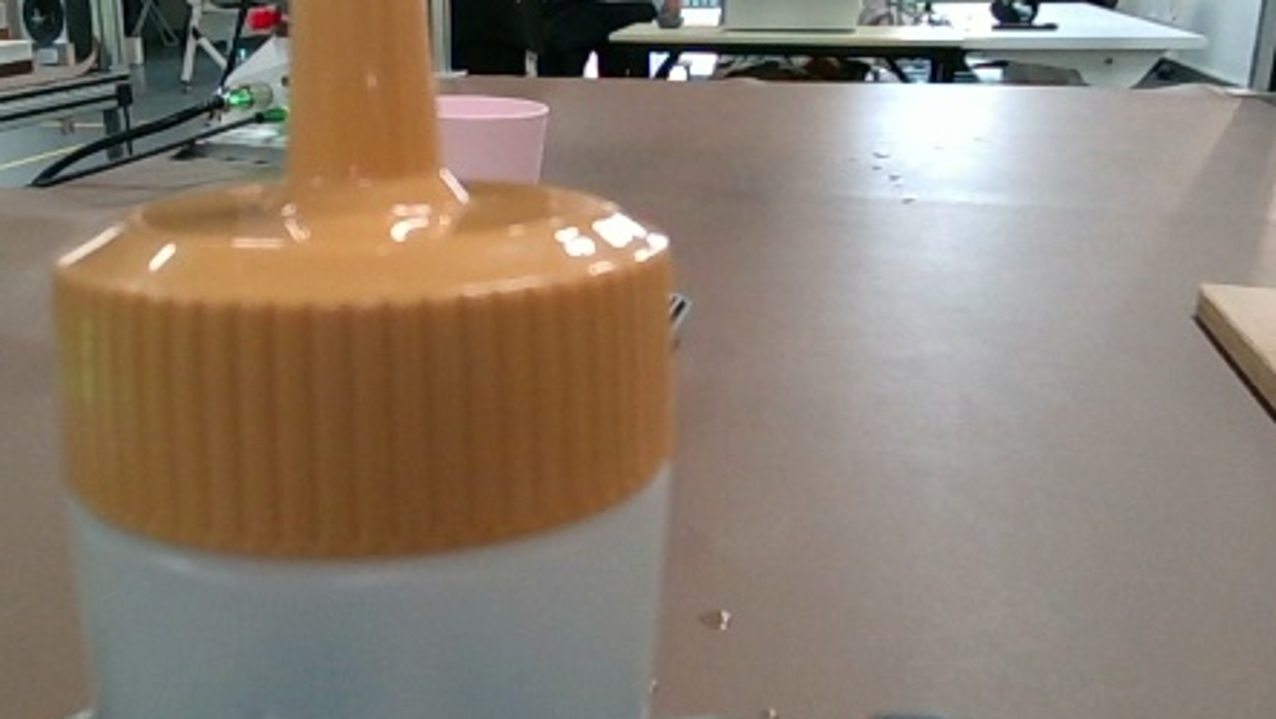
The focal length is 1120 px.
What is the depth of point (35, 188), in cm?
93.4
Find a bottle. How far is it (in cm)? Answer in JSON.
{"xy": [366, 383], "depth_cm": 7.3}
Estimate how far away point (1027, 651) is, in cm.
31.4
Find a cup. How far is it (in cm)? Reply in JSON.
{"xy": [495, 139], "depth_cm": 49.5}
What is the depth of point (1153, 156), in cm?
104.4
